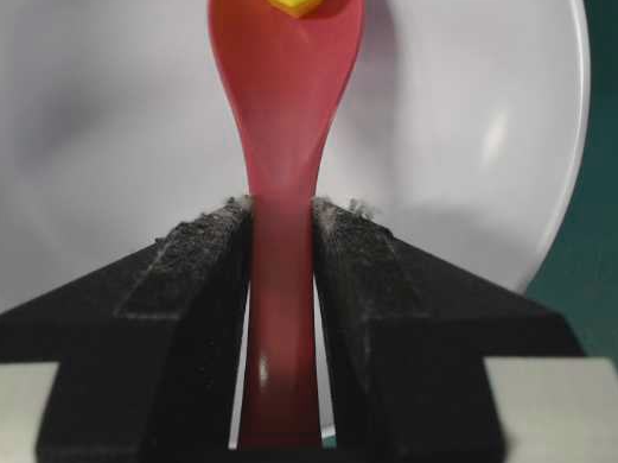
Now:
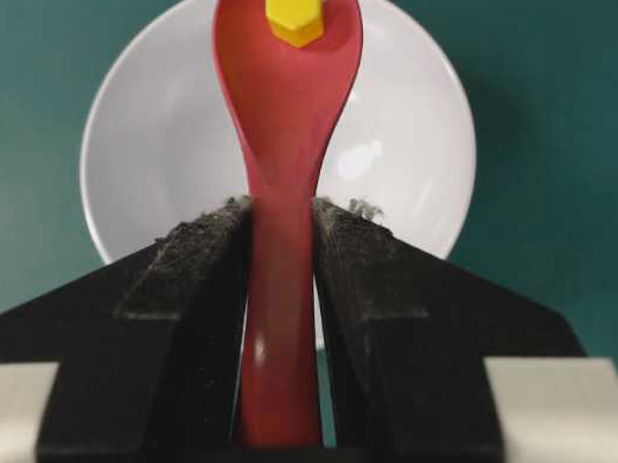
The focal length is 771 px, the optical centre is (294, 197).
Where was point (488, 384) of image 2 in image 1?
on the gripper
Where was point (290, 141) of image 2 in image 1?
moved
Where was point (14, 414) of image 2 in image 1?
on the gripper
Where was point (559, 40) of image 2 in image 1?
out of view
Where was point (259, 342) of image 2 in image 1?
moved
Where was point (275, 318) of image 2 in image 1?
moved
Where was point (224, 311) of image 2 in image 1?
on the gripper
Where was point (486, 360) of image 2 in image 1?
on the gripper
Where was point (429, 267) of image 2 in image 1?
on the gripper
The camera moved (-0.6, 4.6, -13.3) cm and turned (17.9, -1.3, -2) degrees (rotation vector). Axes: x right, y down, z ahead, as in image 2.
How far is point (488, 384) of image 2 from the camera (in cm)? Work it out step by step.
Match in image 1: it moves with the camera, so can't triangulate
Depth ≈ 7.7 cm
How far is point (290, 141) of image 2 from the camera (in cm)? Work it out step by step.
Match in image 1: it moved, so can't triangulate
Depth ≈ 16.5 cm
